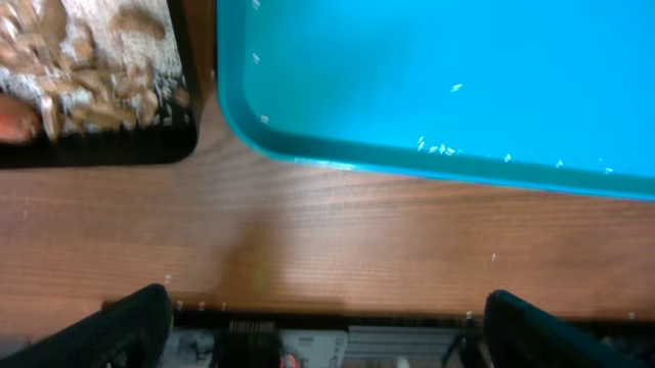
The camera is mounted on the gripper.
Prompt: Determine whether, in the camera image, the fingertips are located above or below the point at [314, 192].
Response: The fingertips appear below the point at [314, 192] in the camera image.

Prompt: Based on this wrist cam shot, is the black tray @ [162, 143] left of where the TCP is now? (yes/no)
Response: yes

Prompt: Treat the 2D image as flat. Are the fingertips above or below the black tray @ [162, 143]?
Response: The fingertips appear below the black tray @ [162, 143] in the 2D image.

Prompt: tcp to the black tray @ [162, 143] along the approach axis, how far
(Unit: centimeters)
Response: Still 14.9 cm.

